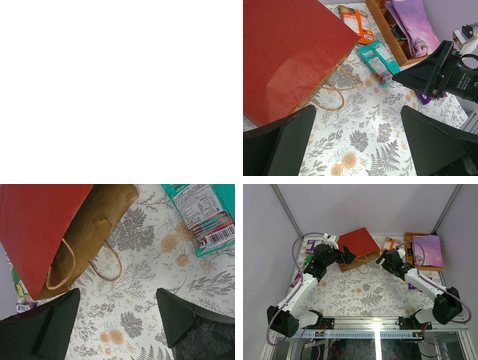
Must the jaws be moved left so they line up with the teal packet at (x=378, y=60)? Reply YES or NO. NO
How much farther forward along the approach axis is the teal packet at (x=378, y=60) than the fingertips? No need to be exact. 34cm
